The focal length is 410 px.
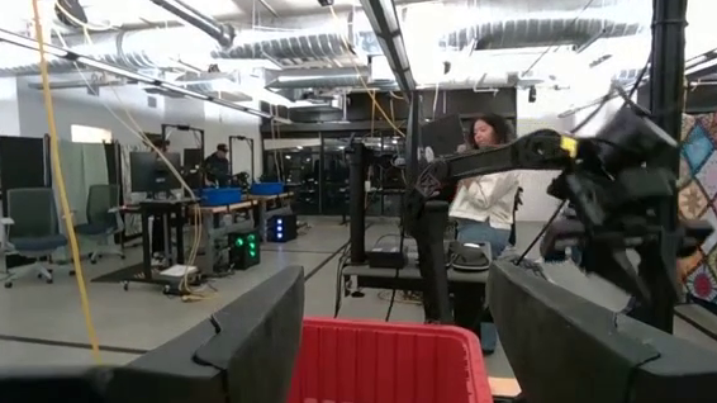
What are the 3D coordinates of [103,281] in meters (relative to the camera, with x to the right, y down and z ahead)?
(-2.813, 0.888, 4.451)

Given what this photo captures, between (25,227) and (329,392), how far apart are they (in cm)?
531.4

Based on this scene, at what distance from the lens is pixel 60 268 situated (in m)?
4.771

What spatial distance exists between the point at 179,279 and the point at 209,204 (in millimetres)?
1043

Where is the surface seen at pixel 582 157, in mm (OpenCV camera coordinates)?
(293, -57, 537)

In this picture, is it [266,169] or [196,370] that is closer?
[196,370]

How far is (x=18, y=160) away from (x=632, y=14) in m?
6.611

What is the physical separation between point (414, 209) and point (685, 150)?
4.016 meters

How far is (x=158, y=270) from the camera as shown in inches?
175.79

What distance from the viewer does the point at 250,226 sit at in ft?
18.110

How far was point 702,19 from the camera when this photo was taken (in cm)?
358.9

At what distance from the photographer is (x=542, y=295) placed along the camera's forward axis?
82mm

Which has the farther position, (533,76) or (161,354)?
(533,76)

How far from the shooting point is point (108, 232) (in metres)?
5.385

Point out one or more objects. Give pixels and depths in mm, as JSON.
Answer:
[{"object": "person", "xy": [485, 189], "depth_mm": 2227}]

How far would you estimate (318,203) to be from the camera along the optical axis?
656.4cm

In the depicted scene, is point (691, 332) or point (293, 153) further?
point (293, 153)

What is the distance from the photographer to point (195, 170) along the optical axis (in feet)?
15.899
